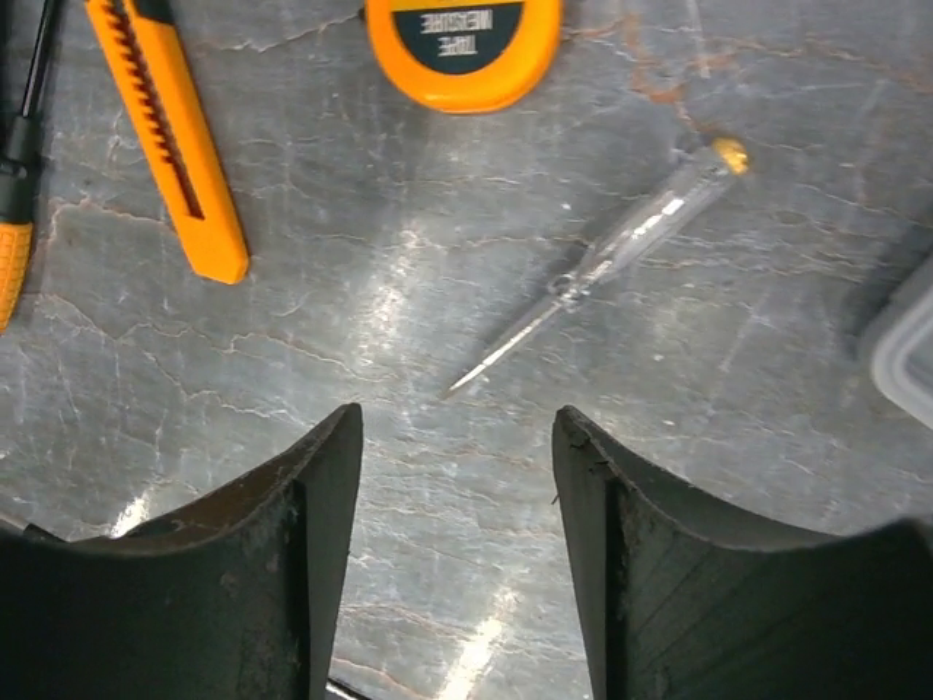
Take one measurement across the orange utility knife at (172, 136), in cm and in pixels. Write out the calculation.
Physical size ≈ 2.6 cm
Opposite edges: (142, 149), (207, 123)
Size in pixels = √((207 - 142)² + (149 - 123)²) = 70 px
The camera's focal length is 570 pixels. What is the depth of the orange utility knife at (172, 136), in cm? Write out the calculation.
Depth = focal length · physical size / size in pixels = 570 · 2.6 / 70 = 21.2 cm
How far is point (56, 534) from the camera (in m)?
0.291
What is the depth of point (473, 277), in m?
0.210
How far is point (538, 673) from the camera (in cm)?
25.7
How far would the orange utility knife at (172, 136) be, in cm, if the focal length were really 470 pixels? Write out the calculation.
Depth = focal length · physical size / size in pixels = 470 · 2.6 / 70 = 17.5 cm
